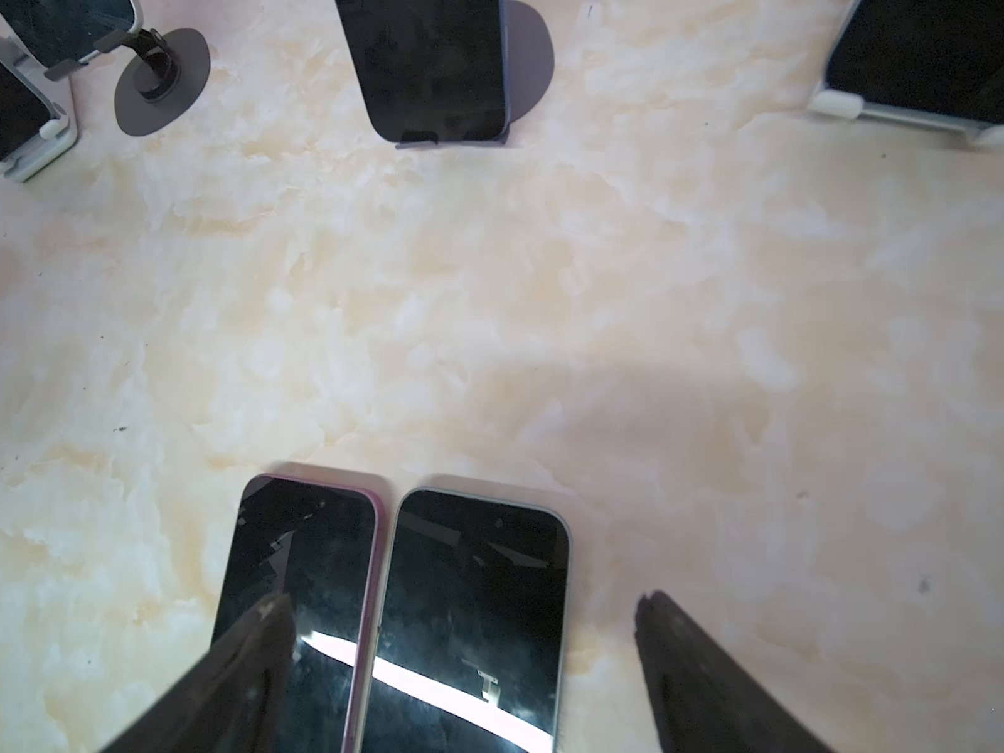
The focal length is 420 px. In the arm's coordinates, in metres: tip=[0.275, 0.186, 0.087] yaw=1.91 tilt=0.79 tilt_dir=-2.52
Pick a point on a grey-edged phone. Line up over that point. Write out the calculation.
Grey-edged phone: pixel (479, 588)
Spot straight below the gripper: (506, 573)
Offset right in the picture ≈ -0.011 m
Offset up in the picture ≈ -0.005 m
Picture right, in the arm's axes = (cos(yaw), sin(yaw)) = (cos(1.91), sin(1.91)) = (-0.333, 0.943)
Picture up, in the arm's axes = (-sin(yaw), cos(yaw)) = (-0.943, -0.333)
Move = offset right * picture right + offset up * picture up = -0.011 * (-0.333, 0.943) + (-0.005) * (-0.943, -0.333) = (0.008, -0.009) m
New position = tip + move = (0.275, 0.186) + (0.008, -0.009) = (0.283, 0.177) m
Distance to move = sqrt(0.008^2 + (-0.009)^2) = 0.012 m
Lined up before moving (within 0.02 m)? 0.012 < 0.02, so yes
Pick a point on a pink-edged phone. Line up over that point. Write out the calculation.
Pink-edged phone: pixel (306, 574)
Spot straight below the gripper: (506, 573)
Offset right in the picture ≈ -0.086 m
Offset up in the picture ≈ -0.003 m
Picture right, in the arm's axes = (cos(yaw), sin(yaw)) = (cos(1.91), sin(1.91)) = (-0.333, 0.943)
Picture up, in the arm's axes = (-sin(yaw), cos(yaw)) = (-0.943, -0.333)
Move = offset right * picture right + offset up * picture up = -0.086 * (-0.333, 0.943) + (-0.003) * (-0.943, -0.333) = (0.031, -0.080) m
New position = tip + move = (0.275, 0.186) + (0.031, -0.080) = (0.306, 0.106) m
Distance to move = sqrt(0.031^2 + (-0.080)^2) = 0.086 m
Lined up before moving (within 0.02 m)? 0.086 >= 0.02, so no
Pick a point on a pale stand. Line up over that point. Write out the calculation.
Pale stand: pixel (833, 103)
Spot straight below the gripper: (506, 573)
Offset right in the picture ≈ 0.131 m
Offset up in the picture ≈ 0.157 m
Picture right, in the arm's axes = (cos(yaw), sin(yaw)) = (cos(1.91), sin(1.91)) = (-0.333, 0.943)
Picture up, in the arm's axes = (-sin(yaw), cos(yaw)) = (-0.943, -0.333)
Move = offset right * picture right + offset up * picture up = 0.131 * (-0.333, 0.943) + 0.157 * (-0.943, -0.333) = (-0.192, 0.071) m
New position = tip + move = (0.275, 0.186) + (-0.192, 0.071) = (0.083, 0.257) m
Distance to move = sqrt((-0.192)^2 + 0.071^2) = 0.205 m
Lined up before moving (within 0.02 m)? 0.205 >= 0.02, so no
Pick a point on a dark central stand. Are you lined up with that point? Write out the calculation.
Dark central stand: pixel (533, 53)
Spot straight below the gripper: (506, 573)
Offset right in the picture ≈ 0.023 m
Offset up in the picture ≈ 0.239 m
Picture right, in the arm's axes = (cos(yaw), sin(yaw)) = (cos(1.91), sin(1.91)) = (-0.333, 0.943)
Picture up, in the arm's axes = (-sin(yaw), cos(yaw)) = (-0.943, -0.333)
Move = offset right * picture right + offset up * picture up = 0.023 * (-0.333, 0.943) + 0.239 * (-0.943, -0.333) = (-0.233, -0.058) m
New position = tip + move = (0.275, 0.186) + (-0.233, -0.058) = (0.042, 0.128) m
Distance to move = sqrt((-0.233)^2 + (-0.058)^2) = 0.240 m
Lined up (within 0.02 m)? 0.240 >= 0.02, so no
